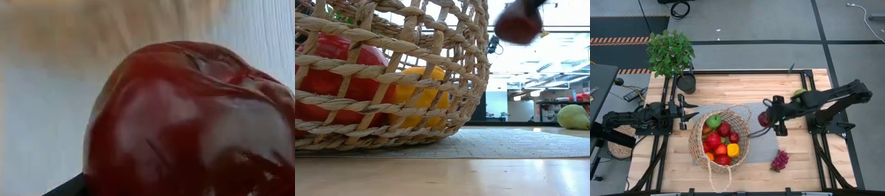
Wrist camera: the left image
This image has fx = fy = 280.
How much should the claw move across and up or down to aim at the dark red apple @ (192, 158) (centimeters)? 0.4 centimeters to the left / 2.2 centimeters up.
